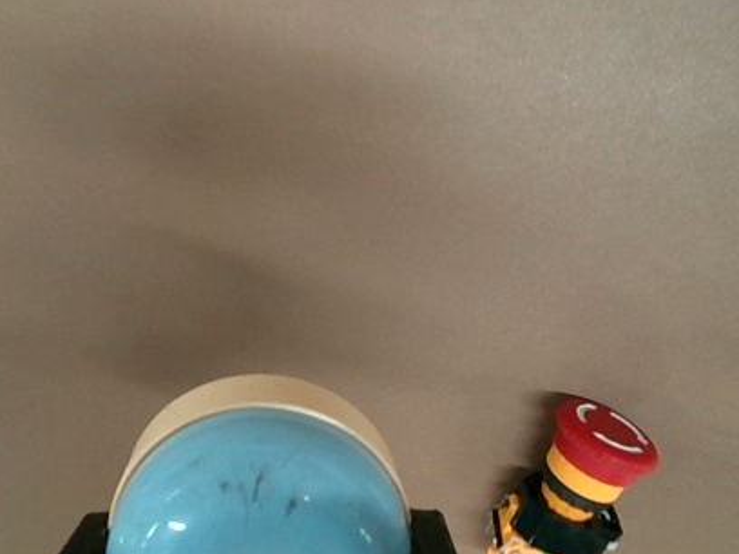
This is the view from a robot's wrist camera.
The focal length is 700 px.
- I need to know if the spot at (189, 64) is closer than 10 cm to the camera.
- No.
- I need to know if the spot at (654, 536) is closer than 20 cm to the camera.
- No.
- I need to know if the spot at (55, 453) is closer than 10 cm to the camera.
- No.
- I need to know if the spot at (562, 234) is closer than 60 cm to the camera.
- Yes.
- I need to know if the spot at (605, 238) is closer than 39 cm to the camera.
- Yes.
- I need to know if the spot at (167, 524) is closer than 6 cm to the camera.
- No.
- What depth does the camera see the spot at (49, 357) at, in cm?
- Approximately 28.5 cm.
